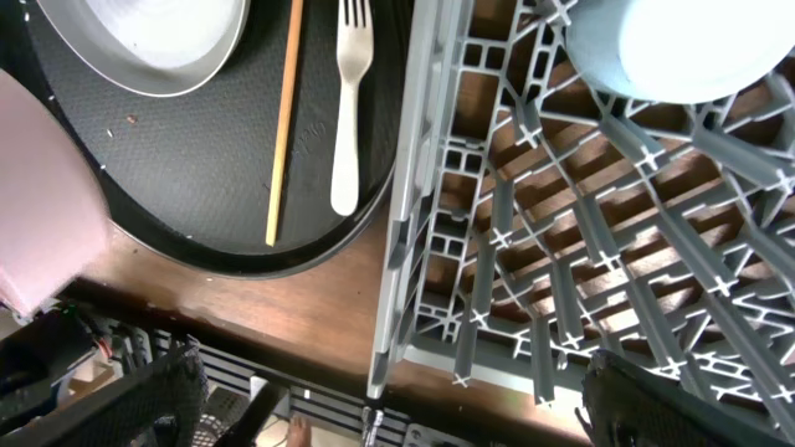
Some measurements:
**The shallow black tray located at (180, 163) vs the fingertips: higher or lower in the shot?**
higher

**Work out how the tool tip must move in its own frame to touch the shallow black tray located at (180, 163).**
0.192 m to the left, then 0.029 m down, then 0.273 m forward

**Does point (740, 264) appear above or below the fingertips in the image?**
above

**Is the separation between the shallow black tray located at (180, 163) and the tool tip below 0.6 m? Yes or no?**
yes

